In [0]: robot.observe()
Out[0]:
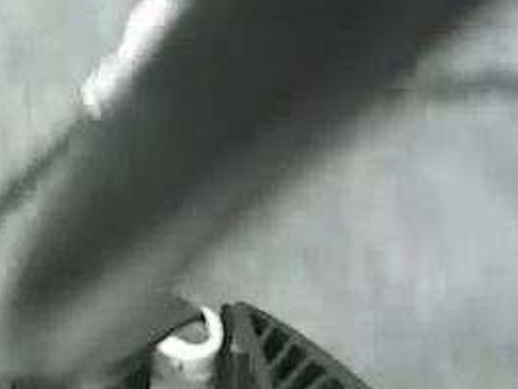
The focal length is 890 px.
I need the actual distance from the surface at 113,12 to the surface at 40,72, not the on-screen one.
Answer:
2.8 cm
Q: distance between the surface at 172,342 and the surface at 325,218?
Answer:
11.9 cm
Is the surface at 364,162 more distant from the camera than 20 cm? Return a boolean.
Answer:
True
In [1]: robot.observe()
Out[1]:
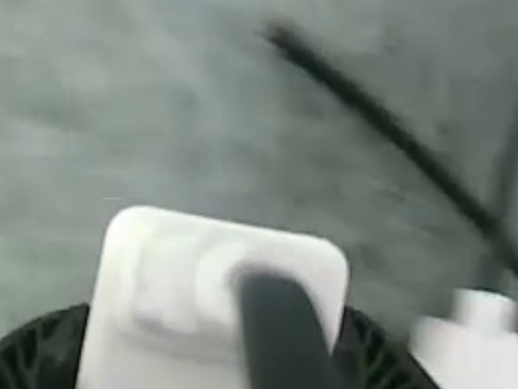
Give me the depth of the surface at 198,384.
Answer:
11.0 cm
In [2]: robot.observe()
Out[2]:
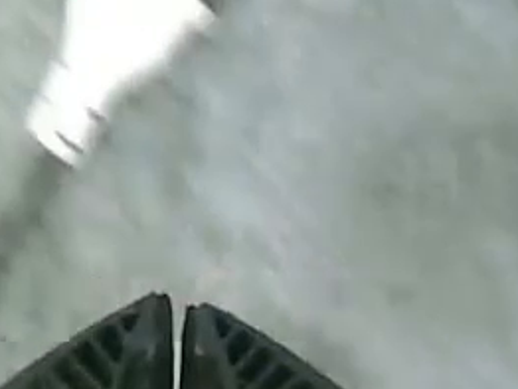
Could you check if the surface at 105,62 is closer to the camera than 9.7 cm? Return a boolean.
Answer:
False
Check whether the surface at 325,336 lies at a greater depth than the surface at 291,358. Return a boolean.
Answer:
True
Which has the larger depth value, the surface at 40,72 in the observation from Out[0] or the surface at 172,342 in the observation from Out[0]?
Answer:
The surface at 40,72 in the observation from Out[0]
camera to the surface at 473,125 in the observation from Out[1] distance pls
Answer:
20.5 cm
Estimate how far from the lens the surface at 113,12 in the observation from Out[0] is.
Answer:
26.2 cm
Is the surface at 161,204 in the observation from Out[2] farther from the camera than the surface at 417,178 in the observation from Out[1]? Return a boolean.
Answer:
False
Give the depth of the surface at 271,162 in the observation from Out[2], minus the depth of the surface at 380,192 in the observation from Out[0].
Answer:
-6.4 cm
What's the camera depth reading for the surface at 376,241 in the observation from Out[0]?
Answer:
23.1 cm
